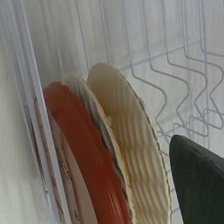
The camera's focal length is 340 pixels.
Can you estimate how far the red plate at (87,184) is from the spot at pixel (152,79), in centimeters? Leave out the unit.
Answer:
26.1
Work out whether the spot at pixel (152,79) or the red plate at (87,184) is the more distant one.
Answer:
spot at pixel (152,79)
What is the depth value of the spot at pixel (83,110), in centimeters? Leave out the unit.
Answer:
25.6
Find the depth of the spot at pixel (183,90). Measure in centimeters. Leave out the unit.
Answer:
51.5
Check whether the distance from the camera to the spot at pixel (169,36) is below 93 centimetres.
Answer:
Yes
Can you see whether the spot at pixel (113,118) or the spot at pixel (1,202) is farther from the camera?
Answer:
spot at pixel (1,202)
Depth estimate for the spot at pixel (207,158), please. Measure in centimeters. Leave out the unit.
Answer:
11.4
